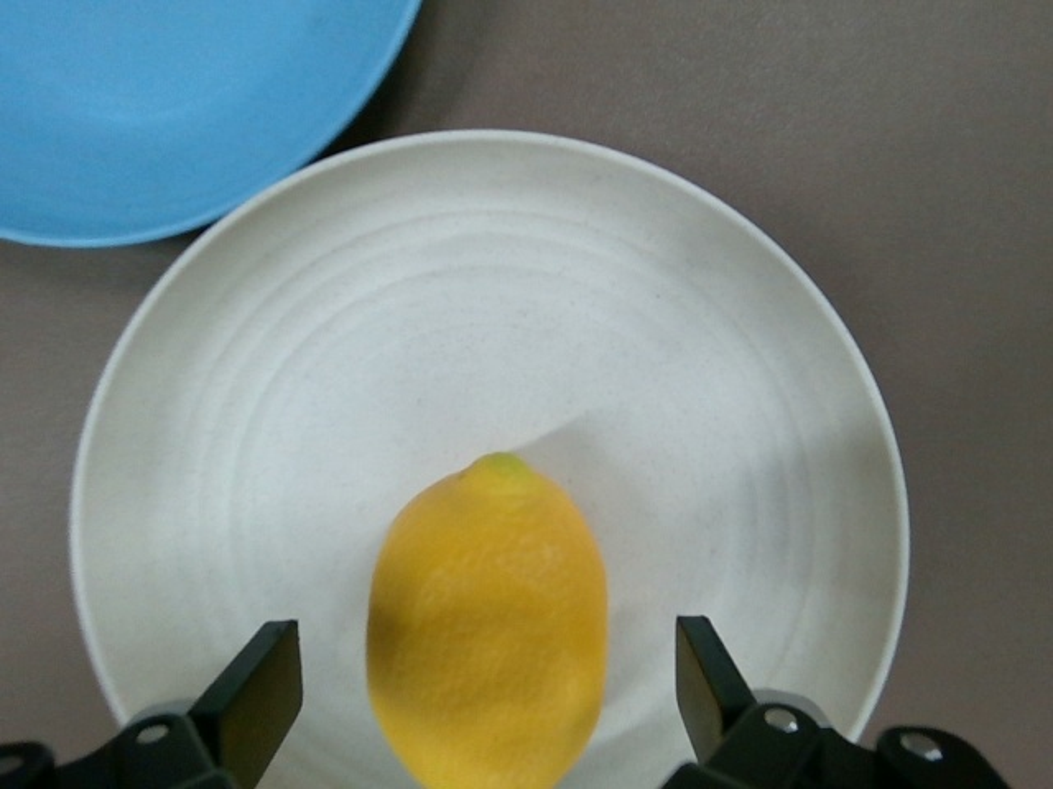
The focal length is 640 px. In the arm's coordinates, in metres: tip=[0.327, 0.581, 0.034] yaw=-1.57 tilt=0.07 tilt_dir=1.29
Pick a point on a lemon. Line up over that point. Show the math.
Lemon: at (487, 595)
Going straight down, the gripper lands at: (488, 628)
Gap right in the image ≈ 0.002 m
Gap up in the image ≈ 0.014 m
Image right, in the arm's axes = (cos(yaw), sin(yaw)) = (cos(-1.57), sin(-1.57)) = (0.001, -1.000)
Image up, in the arm's axes = (-sin(yaw), cos(yaw)) = (1.000, 0.001)
Move = gap right × image right + gap up × image up = 0.002 × (0.001, -1.000) + 0.014 × (1.000, 0.001) = (0.014, -0.002) m
Goal = tip + move = (0.327, 0.581) + (0.014, -0.002) = (0.341, 0.579) m
Distance to move = √(0.014² + (-0.002)²) = 0.014 m
Lined up to begin with (within 0.02 m)? 0.014 < 0.02, so yes
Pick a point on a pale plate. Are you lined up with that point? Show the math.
Pale plate: at (430, 303)
Going straight down, the gripper lands at: (488, 628)
Gap right in the image ≈ -0.019 m
Gap up in the image ≈ 0.084 m
Image right, in the arm's axes = (cos(yaw), sin(yaw)) = (cos(-1.57), sin(-1.57)) = (0.001, -1.000)
Image up, in the arm's axes = (-sin(yaw), cos(yaw)) = (1.000, 0.001)
Move = gap right × image right + gap up × image up = -0.019 × (0.001, -1.000) + 0.084 × (1.000, 0.001) = (0.084, 0.019) m
Goal = tip + move = (0.327, 0.581) + (0.084, 0.019) = (0.411, 0.600) m
Distance to move = √(0.084² + 0.019²) = 0.086 m
Lined up (within 0.02 m)? 0.086 ≥ 0.02, so no
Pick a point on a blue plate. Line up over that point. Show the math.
Blue plate: at (152, 114)
Going straight down, the gripper lands at: (488, 628)
Gap right in the image ≈ -0.096 m
Gap up in the image ≈ 0.138 m
Image right, in the arm's axes = (cos(yaw), sin(yaw)) = (cos(-1.57), sin(-1.57)) = (0.001, -1.000)
Image up, in the arm's axes = (-sin(yaw), cos(yaw)) = (1.000, 0.001)
Move = gap right × image right + gap up × image up = -0.096 × (0.001, -1.000) + 0.138 × (1.000, 0.001) = (0.138, 0.096) m
Goal = tip + move = (0.327, 0.581) + (0.138, 0.096) = (0.465, 0.677) m
Distance to move = √(0.138² + 0.096²) = 0.168 m
Lined up to begin with (within 0.02 m)? 0.168 ≥ 0.02, so no
